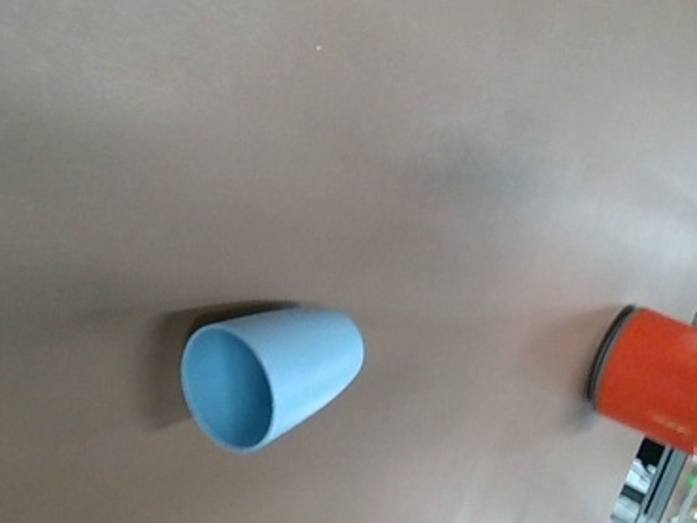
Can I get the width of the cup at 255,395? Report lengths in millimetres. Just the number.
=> 69
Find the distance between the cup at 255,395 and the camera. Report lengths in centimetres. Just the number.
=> 45.8
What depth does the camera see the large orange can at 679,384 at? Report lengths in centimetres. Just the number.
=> 100.2
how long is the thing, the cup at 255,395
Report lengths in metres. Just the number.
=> 0.119
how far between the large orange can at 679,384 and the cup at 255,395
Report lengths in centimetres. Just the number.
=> 72.7
